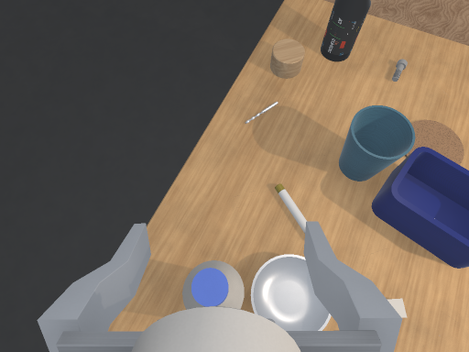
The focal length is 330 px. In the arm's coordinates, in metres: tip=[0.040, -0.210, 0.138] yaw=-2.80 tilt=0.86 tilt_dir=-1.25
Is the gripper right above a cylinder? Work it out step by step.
Cylinder: pixel (287, 58)
Where the gripper would land if lowered vertically: (230, 273)
Error right in the image ≈ 0.086 m
Error up in the image ≈ 0.337 m
Image right, in the arm's axes = (cos(yaw), sin(yaw)) = (cos(-2.80), sin(-2.80)) = (-0.942, -0.335)
Image up, in the arm's axes = (-sin(yaw), cos(yaw)) = (0.335, -0.942)
Move = error right * image right + error up * image up = 0.086 * (-0.942, -0.335) + 0.337 * (0.335, -0.942) = (0.032, -0.346) m
New position = tip + move = (0.040, -0.210) + (0.032, -0.346) = (0.072, -0.556) m
Distance to move = sqrt(0.032^2 + (-0.346)^2) = 0.347 m
Lined up (within 0.02 m)? 0.347 >= 0.02, so no
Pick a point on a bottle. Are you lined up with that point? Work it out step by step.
Bottle: pixel (213, 286)
Where the gripper would land if lowered vertically: (230, 273)
Error right in the image ≈ -0.013 m
Error up in the image ≈ -0.015 m
Image right, in the arm's axes = (cos(yaw), sin(yaw)) = (cos(-2.80), sin(-2.80)) = (-0.942, -0.335)
Image up, in the arm's axes = (-sin(yaw), cos(yaw)) = (0.335, -0.942)
Move = error right * image right + error up * image up = -0.013 * (-0.942, -0.335) + (-0.015) * (0.335, -0.942) = (0.007, 0.018) m
New position = tip + move = (0.040, -0.210) + (0.007, 0.018) = (0.047, -0.192) m
Distance to move = sqrt(0.007^2 + 0.018^2) = 0.019 m
Lined up (within 0.02 m)? 0.019 < 0.02, so yes
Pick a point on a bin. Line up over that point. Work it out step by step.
Bin: pixel (433, 196)
Where the gripper would land if lowered vertically: (230, 273)
Error right in the image ≈ 0.281 m
Error up in the image ≈ 0.118 m
Image right, in the arm's axes = (cos(yaw), sin(yaw)) = (cos(-2.80), sin(-2.80)) = (-0.942, -0.335)
Image up, in the arm's axes = (-sin(yaw), cos(yaw)) = (0.335, -0.942)
Move = error right * image right + error up * image up = 0.281 * (-0.942, -0.335) + 0.118 * (0.335, -0.942) = (-0.225, -0.205) m
New position = tip + move = (0.040, -0.210) + (-0.225, -0.205) = (-0.185, -0.415) m
Distance to move = sqrt((-0.225)^2 + (-0.205)^2) = 0.304 m
Lined up before moving (within 0.02 m)? 0.304 >= 0.02, so no
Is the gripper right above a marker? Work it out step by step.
Marker: pixel (291, 206)
Where the gripper would land if lowered vertically: (230, 273)
Error right in the image ≈ 0.080 m
Error up in the image ≈ 0.101 m
Image right, in the arm's axes = (cos(yaw), sin(yaw)) = (cos(-2.80), sin(-2.80)) = (-0.942, -0.335)
Image up, in the arm's axes = (-sin(yaw), cos(yaw)) = (0.335, -0.942)
Move = error right * image right + error up * image up = 0.080 * (-0.942, -0.335) + 0.101 * (0.335, -0.942) = (-0.042, -0.122) m
New position = tip + move = (0.040, -0.210) + (-0.042, -0.122) = (-0.002, -0.332) m
Distance to move = sqrt((-0.042)^2 + (-0.122)^2) = 0.129 m
Lined up (within 0.02 m)? 0.129 >= 0.02, so no
